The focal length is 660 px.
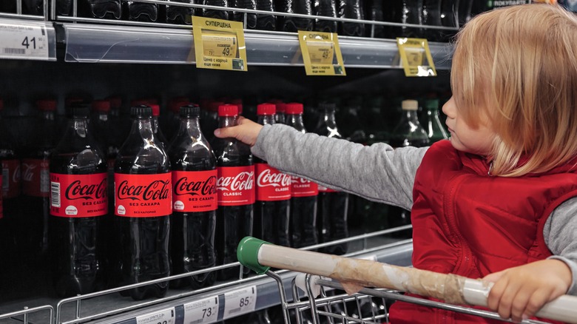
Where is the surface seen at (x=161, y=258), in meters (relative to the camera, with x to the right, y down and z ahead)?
(-0.30, 0.23, 1.54)

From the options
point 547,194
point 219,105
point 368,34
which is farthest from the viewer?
point 368,34

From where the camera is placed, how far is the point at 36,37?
112 centimetres

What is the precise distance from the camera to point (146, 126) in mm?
1491

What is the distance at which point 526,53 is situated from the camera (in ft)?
3.49

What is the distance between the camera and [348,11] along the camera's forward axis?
74.7 inches

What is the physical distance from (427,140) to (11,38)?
1565 millimetres

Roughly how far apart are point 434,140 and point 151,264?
124 centimetres

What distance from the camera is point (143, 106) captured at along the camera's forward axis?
1.46 metres

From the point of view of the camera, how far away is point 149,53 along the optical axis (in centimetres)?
129

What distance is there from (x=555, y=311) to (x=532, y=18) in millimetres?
565

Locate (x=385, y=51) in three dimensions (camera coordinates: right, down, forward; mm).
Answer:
(265, -301, 1801)

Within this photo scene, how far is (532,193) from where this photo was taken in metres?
1.06

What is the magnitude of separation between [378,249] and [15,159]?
106 cm

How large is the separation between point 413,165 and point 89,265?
0.75 meters

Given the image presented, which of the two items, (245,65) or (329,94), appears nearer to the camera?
(245,65)

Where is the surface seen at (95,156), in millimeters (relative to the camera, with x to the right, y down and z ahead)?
(-420, -12, 1434)

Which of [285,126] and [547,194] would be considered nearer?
[547,194]

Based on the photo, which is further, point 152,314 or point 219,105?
point 219,105

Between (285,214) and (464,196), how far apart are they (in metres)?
0.79

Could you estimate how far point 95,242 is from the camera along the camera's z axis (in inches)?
58.1

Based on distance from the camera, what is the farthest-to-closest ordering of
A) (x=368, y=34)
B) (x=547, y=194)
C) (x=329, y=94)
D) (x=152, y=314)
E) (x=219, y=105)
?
(x=329, y=94) > (x=368, y=34) > (x=219, y=105) > (x=152, y=314) > (x=547, y=194)

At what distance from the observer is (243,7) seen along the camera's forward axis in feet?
5.35
